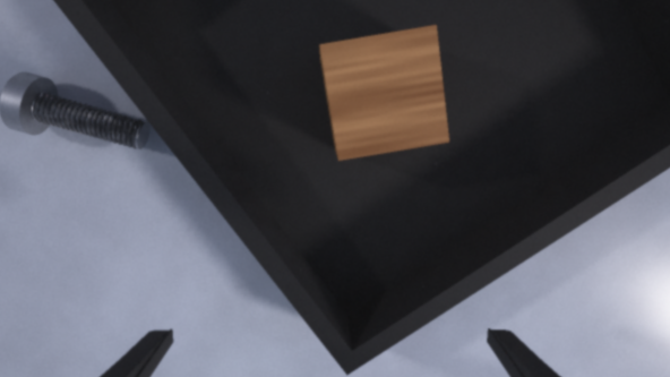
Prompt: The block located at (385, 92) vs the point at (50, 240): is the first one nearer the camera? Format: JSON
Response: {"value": true}

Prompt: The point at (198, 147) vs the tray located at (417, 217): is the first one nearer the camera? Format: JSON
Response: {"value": true}

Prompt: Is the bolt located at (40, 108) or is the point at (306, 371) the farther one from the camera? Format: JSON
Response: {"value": "point at (306, 371)"}

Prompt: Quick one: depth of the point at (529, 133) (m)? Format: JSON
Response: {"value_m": 0.182}

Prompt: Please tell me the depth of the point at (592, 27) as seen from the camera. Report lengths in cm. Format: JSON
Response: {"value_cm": 17.5}

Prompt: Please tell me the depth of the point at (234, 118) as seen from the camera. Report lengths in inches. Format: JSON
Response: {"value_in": 7.0}

